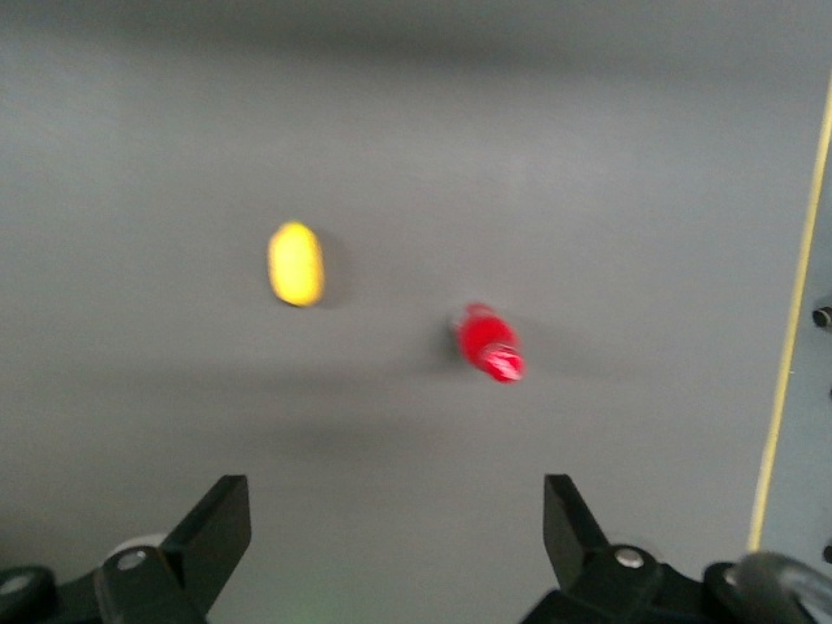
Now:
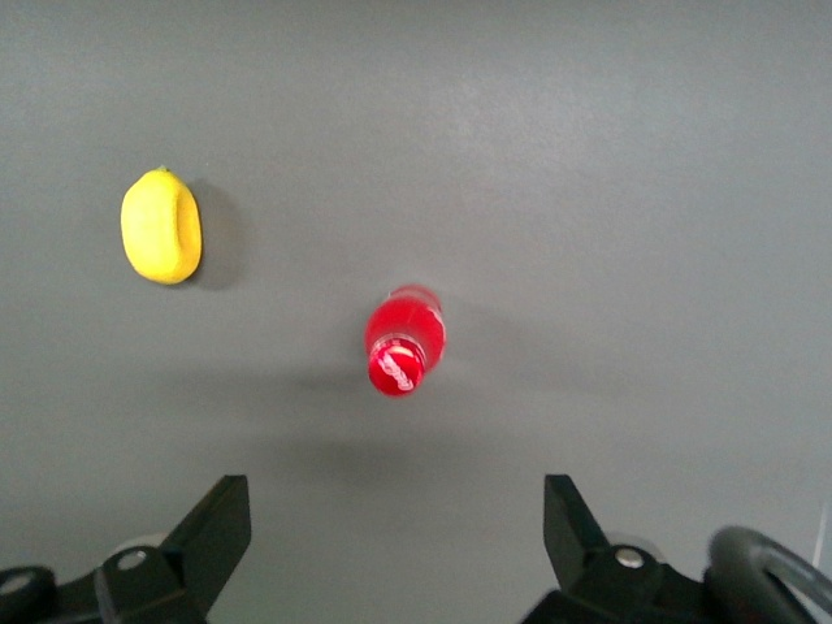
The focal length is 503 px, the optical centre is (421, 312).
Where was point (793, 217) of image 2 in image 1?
[745, 250]
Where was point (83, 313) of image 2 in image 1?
[231, 327]
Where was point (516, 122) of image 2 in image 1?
[550, 185]
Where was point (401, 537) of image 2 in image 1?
[465, 487]
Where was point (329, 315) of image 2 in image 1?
[415, 325]
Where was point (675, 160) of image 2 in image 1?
[662, 210]
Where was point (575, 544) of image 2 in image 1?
on the gripper
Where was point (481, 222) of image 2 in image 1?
[525, 257]
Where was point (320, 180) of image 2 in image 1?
[409, 227]
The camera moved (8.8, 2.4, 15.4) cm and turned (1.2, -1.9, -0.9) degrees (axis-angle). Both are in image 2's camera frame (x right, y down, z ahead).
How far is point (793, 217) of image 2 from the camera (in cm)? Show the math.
Match in image 1: (745, 250)
Lens distortion: small
With the camera's turn undone = (745, 250) rotated by (-1.2, 1.9, 0.9) degrees = (769, 265)
Shift in y = 265 - 217 = 48 px
Pixels from centre = 265 - 312 = -47 px
Depth = (focal length * move down - pixels from centre * move ahead) / shift = (503 * 2.4 - (-47) * 15.4) / 48 = (1207.2 - (-723.8)) / 48 = 1931 / 48 = 40.2 cm
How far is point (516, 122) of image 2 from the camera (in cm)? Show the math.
Match in image 1: (550, 185)
Lens distortion: small
With the camera's turn undone = (550, 185) rotated by (-1.2, 1.9, 0.9) degrees = (569, 197)
Shift in y = 197 - 122 = 75 px
Pixels from centre = 197 - 312 = -115 px
Depth = (focal length * move down - pixels from centre * move ahead) / shift = (503 * 2.4 - (-115) * 15.4) / 75 = (1207.2 - (-1771)) / 75 = 2978.2 / 75 = 39.7 cm
